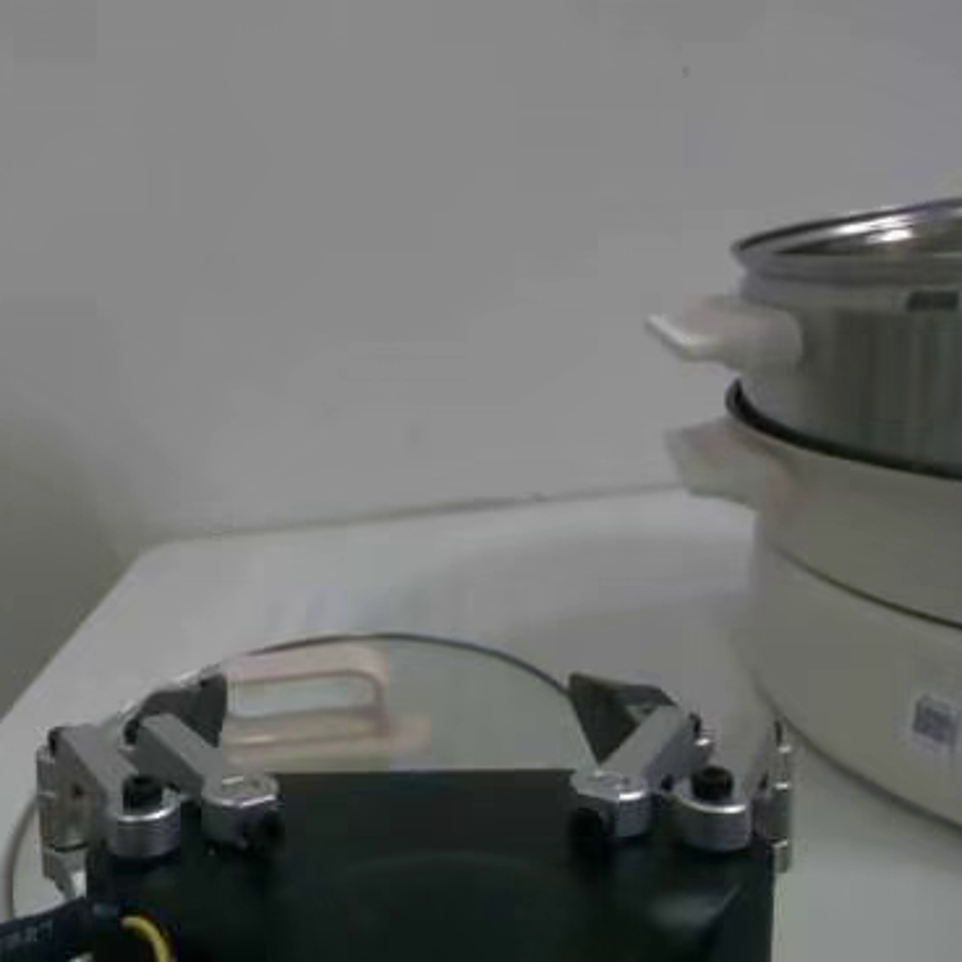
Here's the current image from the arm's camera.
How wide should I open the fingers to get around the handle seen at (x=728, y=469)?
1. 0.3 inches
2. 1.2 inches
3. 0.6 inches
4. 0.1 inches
2

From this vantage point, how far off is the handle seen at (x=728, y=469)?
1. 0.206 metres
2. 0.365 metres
2

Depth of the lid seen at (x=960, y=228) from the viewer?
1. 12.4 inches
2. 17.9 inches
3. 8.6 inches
2

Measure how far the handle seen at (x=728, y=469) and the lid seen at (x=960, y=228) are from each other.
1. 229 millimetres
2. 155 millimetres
1

